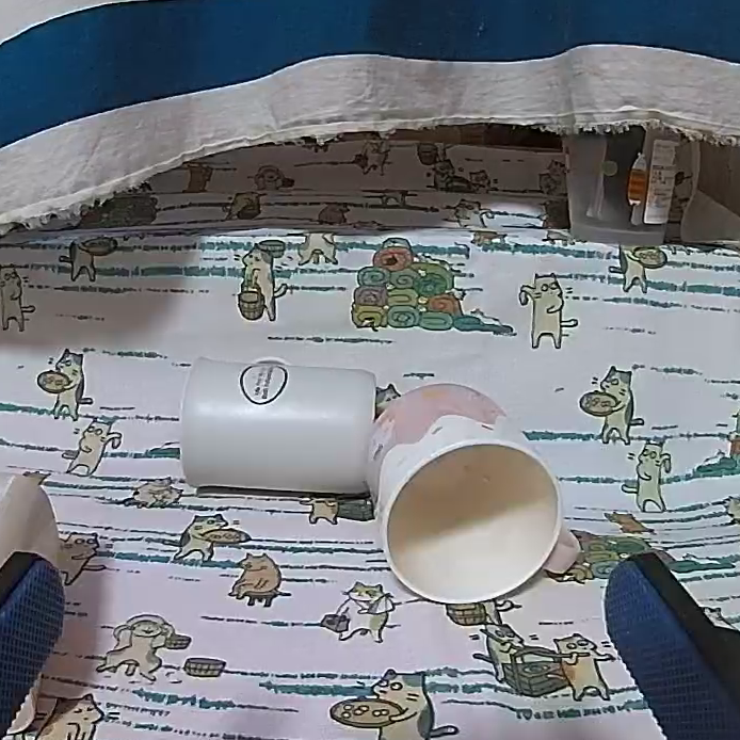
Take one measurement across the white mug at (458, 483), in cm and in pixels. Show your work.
Actual size ≈ 10.9 cm
Edge pixels: (426, 386), (496, 597)
Apparent size = √((496 - 426)² + (597 - 386)²) = 222 px
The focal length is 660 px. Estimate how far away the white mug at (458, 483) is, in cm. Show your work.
Depth = focal length · actual size / apparent size = 660 · 10.9 / 222 = 32.4 cm
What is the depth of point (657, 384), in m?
0.424
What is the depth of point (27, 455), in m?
0.437
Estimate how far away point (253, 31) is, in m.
0.364
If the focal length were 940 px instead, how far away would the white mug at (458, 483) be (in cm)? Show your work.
Depth = focal length · actual size / apparent size = 940 · 10.9 / 222 = 46.2 cm
